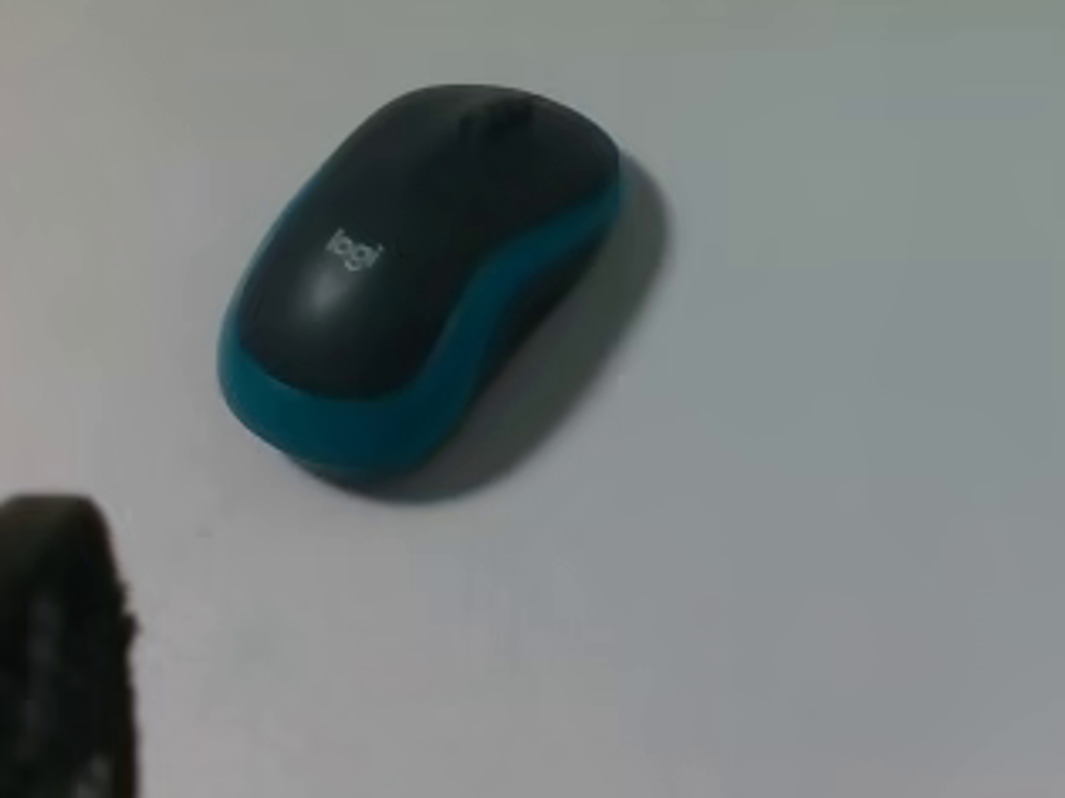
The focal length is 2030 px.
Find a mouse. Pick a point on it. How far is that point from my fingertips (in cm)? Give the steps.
Where the fingertips would meet: pixel (907, 640), depth ~ 12.0 cm
Mouse: pixel (420, 282), depth ~ 39.9 cm
Forward = object depth - fingertip depth = 39.9 - 12.0 = 27.9 cm
Right of the fingertips ~ -8.4 cm
Down from the fingertips ~ 0.2 cm
Total distance = sqrt(forward**2 + right**2 + down**2) = sqrt(27.9**2 + (-8.4)**2 + 0.2**2) = 29.1 cm
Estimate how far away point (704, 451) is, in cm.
41.9
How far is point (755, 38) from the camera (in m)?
0.501
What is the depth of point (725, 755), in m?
0.375
